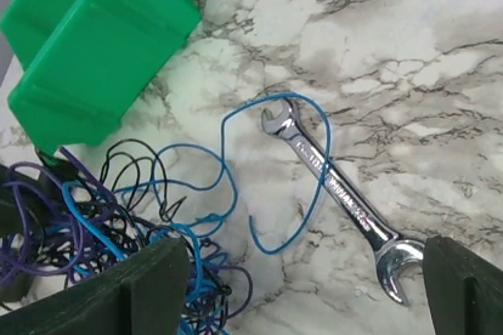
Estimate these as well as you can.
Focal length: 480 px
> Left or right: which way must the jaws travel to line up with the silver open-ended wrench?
Looks like right.
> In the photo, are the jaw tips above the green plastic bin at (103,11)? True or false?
False.
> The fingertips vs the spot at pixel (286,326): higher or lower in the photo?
The fingertips are higher in the photo.
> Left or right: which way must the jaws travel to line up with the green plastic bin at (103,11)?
Looks like left.
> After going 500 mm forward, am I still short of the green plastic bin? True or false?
false
